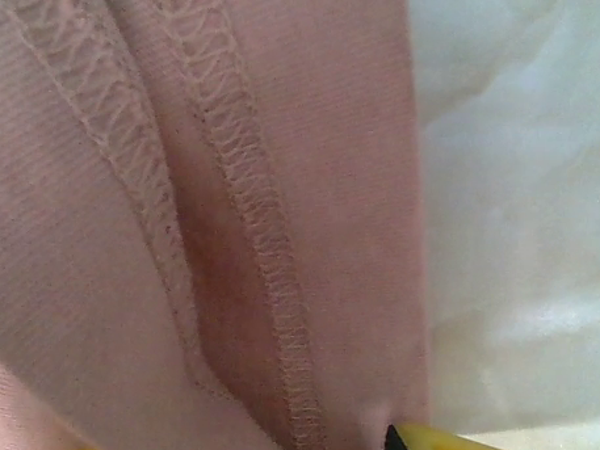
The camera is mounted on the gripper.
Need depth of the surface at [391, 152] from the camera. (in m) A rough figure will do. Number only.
0.08
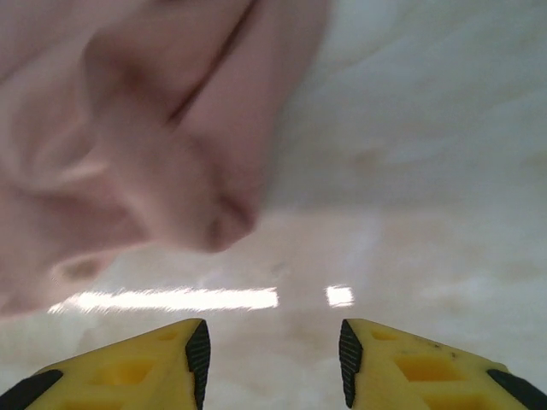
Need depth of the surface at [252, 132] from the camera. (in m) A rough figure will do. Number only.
0.13
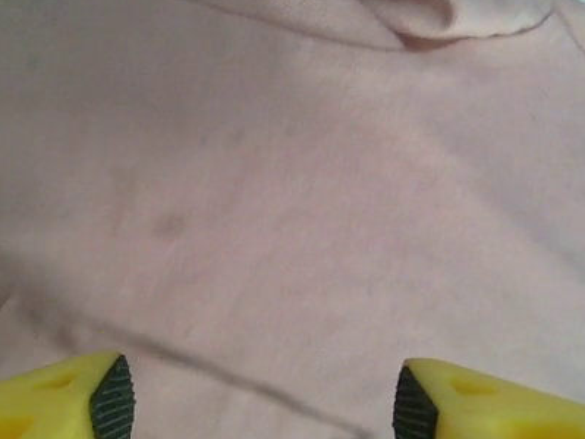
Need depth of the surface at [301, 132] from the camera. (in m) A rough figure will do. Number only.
0.15
